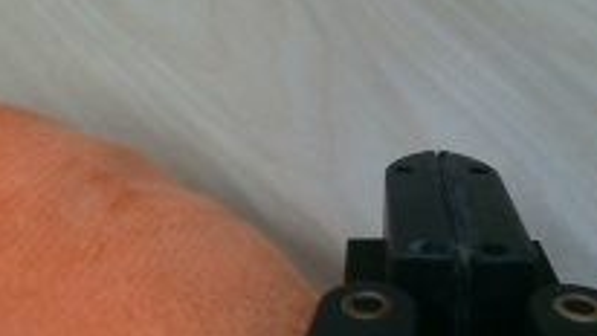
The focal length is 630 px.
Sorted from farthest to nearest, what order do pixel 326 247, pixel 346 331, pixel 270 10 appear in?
pixel 270 10 → pixel 326 247 → pixel 346 331

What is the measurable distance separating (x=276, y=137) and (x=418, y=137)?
33mm

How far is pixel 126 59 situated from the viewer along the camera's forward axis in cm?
16.0

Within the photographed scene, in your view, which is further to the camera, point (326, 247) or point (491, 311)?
point (326, 247)

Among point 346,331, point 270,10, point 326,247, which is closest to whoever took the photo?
point 346,331

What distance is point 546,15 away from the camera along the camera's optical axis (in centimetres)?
14.7

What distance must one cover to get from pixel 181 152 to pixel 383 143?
47mm

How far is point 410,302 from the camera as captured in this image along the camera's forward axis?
7.1 centimetres

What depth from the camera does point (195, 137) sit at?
15.0 cm

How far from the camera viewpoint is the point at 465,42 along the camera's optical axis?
5.82 inches

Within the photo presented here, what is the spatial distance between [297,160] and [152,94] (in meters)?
0.04

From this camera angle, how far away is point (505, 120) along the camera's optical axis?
139 mm

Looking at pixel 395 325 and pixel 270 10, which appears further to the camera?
pixel 270 10

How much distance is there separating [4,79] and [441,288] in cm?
13.1

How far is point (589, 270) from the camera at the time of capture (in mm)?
125

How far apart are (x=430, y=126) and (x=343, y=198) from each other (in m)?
0.03

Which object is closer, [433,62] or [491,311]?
[491,311]

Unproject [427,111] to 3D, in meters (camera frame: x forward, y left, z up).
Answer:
(0.143, -0.030, 0.013)

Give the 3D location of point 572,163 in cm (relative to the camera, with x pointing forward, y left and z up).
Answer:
(13.3, -6.1, 0.1)

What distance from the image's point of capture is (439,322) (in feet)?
0.25

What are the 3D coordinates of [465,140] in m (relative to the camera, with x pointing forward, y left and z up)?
(0.139, -0.038, 0.006)

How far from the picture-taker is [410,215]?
0.08 meters
